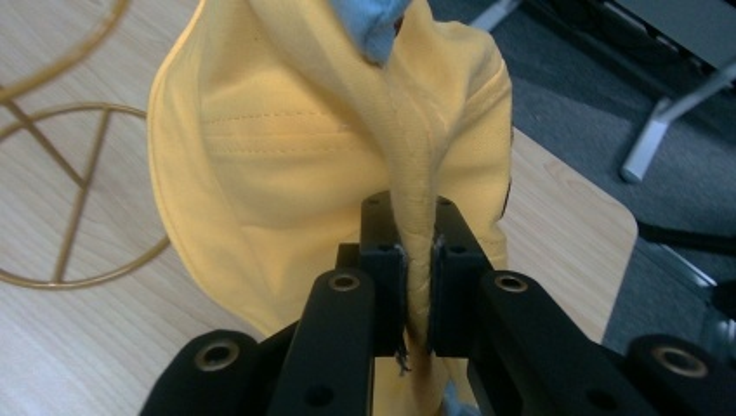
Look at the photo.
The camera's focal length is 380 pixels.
Q: The spot at pixel (617, 149) farther than the spot at pixel (356, 299) by (millimetres)? A rough figure will do.
A: 1302
Q: Which object has the greater depth, the spot at pixel (132, 340) or the spot at pixel (61, 141)?
A: spot at pixel (61, 141)
Q: distance from camera to the spot at pixel (138, 385) (millimetres)? A rough figure will do.
A: 246
Q: How far is the spot at pixel (514, 316) from where the picture was taken (millimetres)? A rough figure will do.
A: 63
